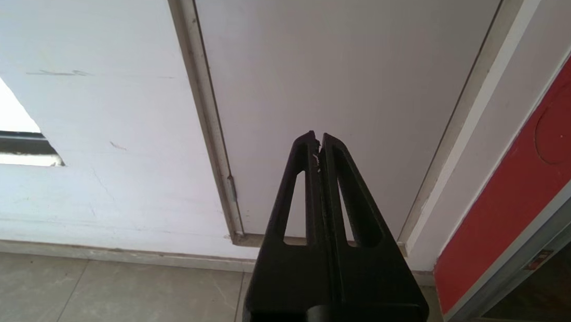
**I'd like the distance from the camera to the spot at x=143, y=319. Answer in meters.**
about 1.130 meters

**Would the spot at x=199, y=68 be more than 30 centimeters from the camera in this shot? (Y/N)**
Y

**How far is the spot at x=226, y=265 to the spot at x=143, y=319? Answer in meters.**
about 0.318 meters

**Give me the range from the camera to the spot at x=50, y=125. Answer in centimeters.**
about 77.4 centimeters

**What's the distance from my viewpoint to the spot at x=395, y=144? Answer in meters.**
about 0.763 meters

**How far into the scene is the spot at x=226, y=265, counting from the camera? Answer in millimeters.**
about 1204 millimeters

